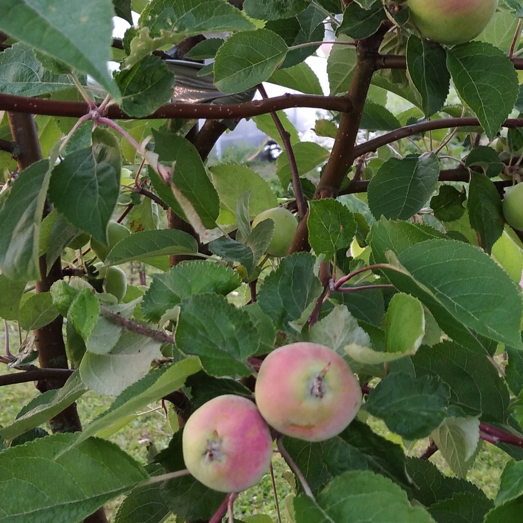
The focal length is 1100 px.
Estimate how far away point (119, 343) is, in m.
0.642
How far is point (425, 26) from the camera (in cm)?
76.3
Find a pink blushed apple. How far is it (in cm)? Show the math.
Location: (307, 391)
Endpoints: (259, 369), (355, 413)
Size in the image = √((355 - 259)² + (413 - 369)²) = 106 px
True size ≈ 5.3 cm
Depth = focal length × true size / size in the image = 1100 × 5.3 / 106 = 55.0 cm
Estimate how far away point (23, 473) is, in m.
0.595
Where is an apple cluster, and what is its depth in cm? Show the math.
Location: (274, 408)
Endpoints: (187, 469), (347, 366)
Size in the image = √((347 - 187)² + (469 - 366)²) = 190 px
True size ≈ 9.7 cm
Depth = focal length × true size / size in the image = 1100 × 9.7 / 190 = 56.2 cm
